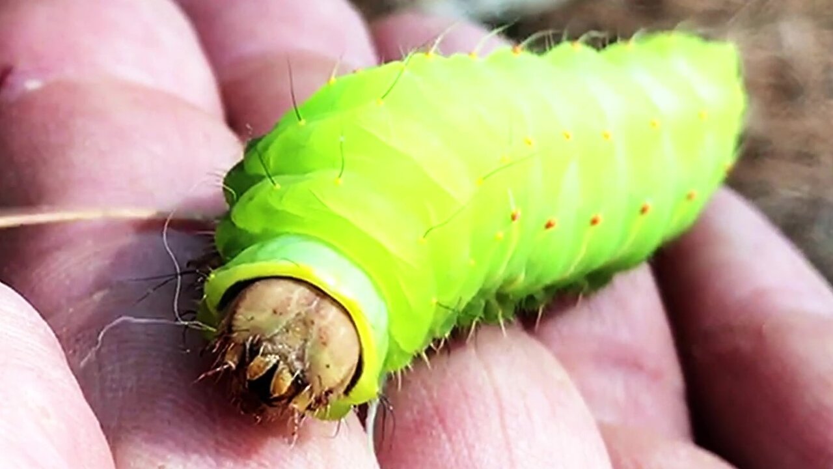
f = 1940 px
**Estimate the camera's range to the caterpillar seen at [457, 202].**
approx. 10.6 cm

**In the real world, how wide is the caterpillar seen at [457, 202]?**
approx. 1.6 cm

